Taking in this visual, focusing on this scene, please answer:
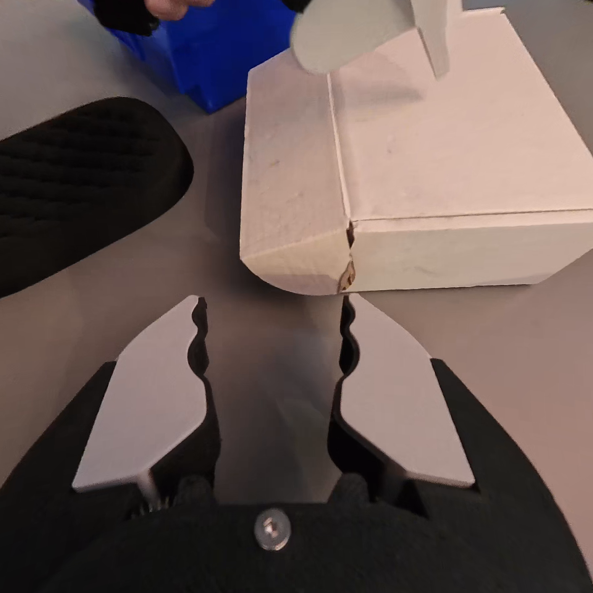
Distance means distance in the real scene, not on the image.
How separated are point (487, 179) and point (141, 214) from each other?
191mm

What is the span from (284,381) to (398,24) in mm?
157

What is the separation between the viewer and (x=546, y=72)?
25.6 centimetres

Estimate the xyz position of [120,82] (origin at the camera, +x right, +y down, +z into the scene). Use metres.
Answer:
(-0.160, -0.190, 0.279)

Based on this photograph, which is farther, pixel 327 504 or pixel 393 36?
pixel 393 36

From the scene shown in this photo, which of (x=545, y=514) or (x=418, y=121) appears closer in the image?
(x=545, y=514)

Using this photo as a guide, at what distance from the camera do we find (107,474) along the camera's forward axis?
57mm

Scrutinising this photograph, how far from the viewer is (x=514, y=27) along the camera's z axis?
0.285m

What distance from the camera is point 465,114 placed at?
155 mm

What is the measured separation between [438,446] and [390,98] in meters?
0.162

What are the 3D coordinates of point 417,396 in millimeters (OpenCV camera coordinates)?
(31, 26, 80)

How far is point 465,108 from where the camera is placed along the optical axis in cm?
15.7

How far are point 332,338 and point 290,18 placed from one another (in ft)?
0.789

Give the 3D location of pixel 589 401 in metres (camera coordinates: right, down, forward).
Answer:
(0.131, 0.049, 0.145)

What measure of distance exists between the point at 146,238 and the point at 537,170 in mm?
207

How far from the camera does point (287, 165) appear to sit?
153mm

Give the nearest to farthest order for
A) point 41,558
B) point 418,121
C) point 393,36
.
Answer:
point 41,558
point 393,36
point 418,121

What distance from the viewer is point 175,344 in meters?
0.094

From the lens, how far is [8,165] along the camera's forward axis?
0.676 ft

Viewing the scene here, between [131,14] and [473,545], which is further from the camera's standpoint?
[131,14]

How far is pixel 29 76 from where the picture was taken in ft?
0.954

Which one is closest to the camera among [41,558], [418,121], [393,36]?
[41,558]

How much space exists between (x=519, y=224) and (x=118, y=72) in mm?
345
